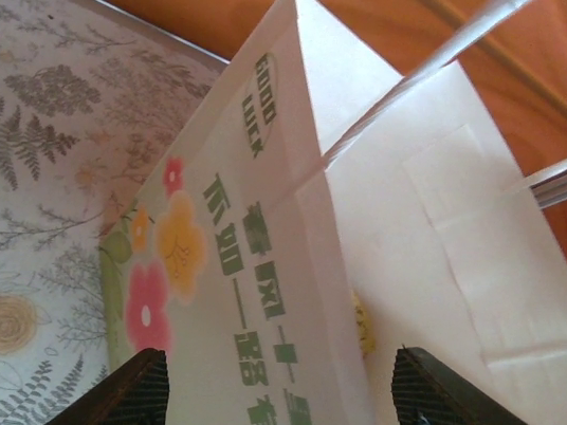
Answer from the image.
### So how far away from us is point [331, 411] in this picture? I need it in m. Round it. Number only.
0.12

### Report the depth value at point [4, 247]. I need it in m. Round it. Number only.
0.29

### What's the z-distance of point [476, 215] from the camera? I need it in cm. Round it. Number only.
21

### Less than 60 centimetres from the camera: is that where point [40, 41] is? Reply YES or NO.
YES.

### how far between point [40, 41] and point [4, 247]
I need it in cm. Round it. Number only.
20

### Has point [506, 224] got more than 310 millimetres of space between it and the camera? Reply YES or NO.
NO.

